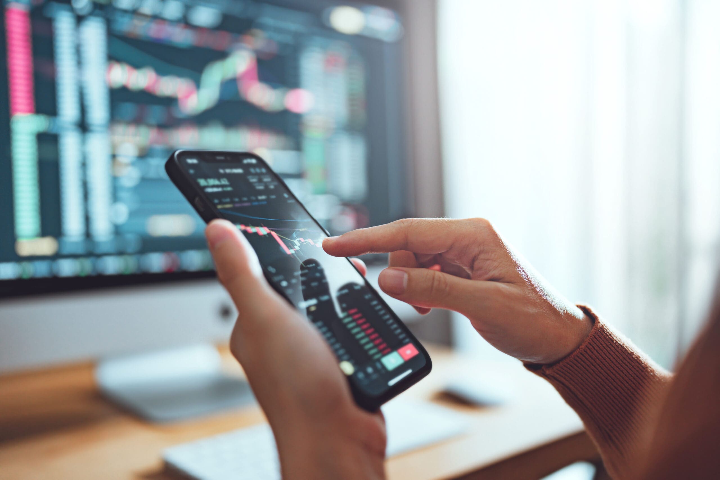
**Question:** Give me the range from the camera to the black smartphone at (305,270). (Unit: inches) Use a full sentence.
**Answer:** The black smartphone at (305,270) has a depth from the camera of 10.4 inches.

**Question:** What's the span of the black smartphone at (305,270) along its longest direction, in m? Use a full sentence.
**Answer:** Tip to tip, the black smartphone at (305,270) measures about 0.140 meters.

